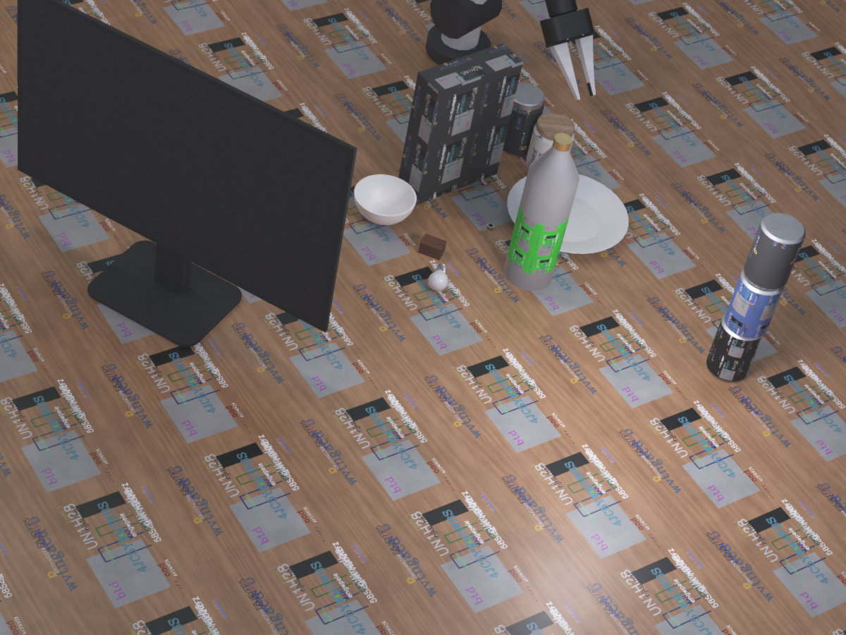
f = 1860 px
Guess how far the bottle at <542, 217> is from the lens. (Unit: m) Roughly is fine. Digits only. 3.2
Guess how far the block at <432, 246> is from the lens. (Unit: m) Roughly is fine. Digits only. 3.3
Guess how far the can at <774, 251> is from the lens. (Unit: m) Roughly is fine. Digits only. 3.0
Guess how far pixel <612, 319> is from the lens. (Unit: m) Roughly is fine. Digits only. 3.3
